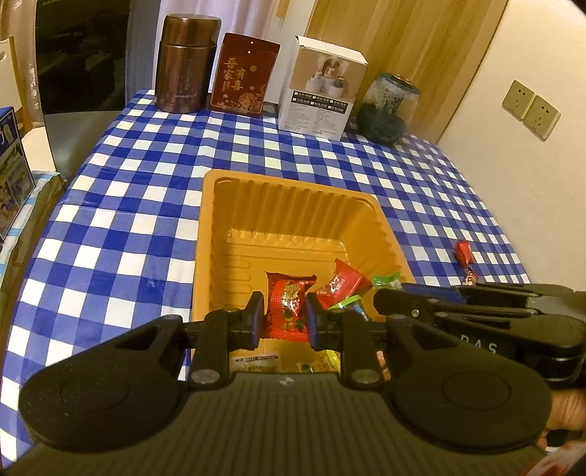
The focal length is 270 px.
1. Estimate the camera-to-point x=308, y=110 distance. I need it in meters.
0.489
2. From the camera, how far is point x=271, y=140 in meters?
0.479
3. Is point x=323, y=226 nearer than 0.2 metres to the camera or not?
no
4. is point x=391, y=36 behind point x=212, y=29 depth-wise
yes
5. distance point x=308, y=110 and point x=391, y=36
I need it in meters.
0.304
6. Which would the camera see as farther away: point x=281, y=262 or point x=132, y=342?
point x=281, y=262
